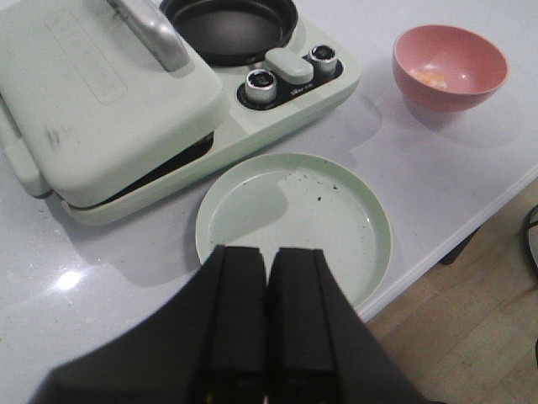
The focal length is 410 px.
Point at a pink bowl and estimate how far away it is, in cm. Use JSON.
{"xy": [447, 69], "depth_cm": 54.5}
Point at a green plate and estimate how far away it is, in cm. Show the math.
Position in the image: (275, 201)
Endpoints: (207, 193), (390, 247)
Apparent size = √((390 - 207)² + (247 - 193)²) = 191 px
Real size ≈ 18.3 cm
Distance = focal length × real size / apparent size = 410 × 18.3 / 191 = 39.3 cm
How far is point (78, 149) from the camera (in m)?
0.33
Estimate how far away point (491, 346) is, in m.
1.10
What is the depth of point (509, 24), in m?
0.64
